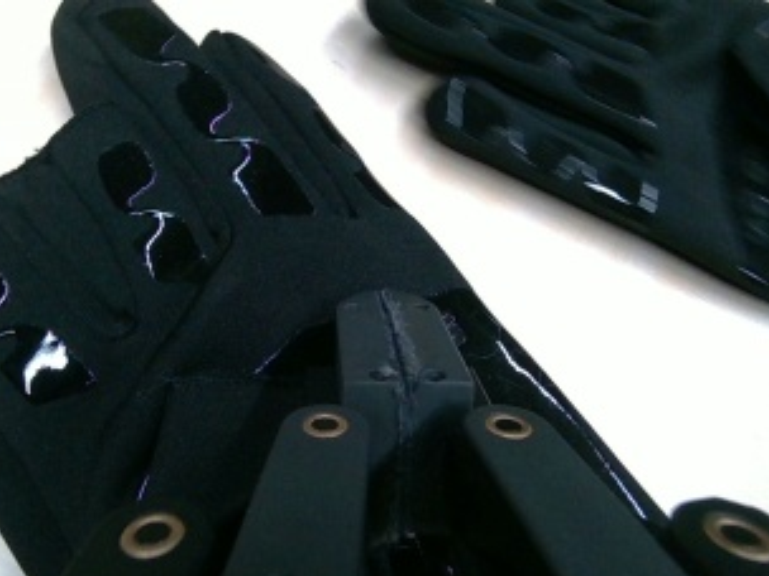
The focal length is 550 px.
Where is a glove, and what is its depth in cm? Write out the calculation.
Location: (104, 312)
Edge pixels: (13, 552), (411, 220)
Apparent size = √((411 - 13)² + (552 - 220)²) = 518 px
Real size ≈ 9.1 cm
Distance from the camera = focal length × real size / apparent size = 550 × 9.1 / 518 = 9.7 cm
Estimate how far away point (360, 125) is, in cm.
14.1
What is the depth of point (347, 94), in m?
0.144
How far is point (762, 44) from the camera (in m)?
0.157
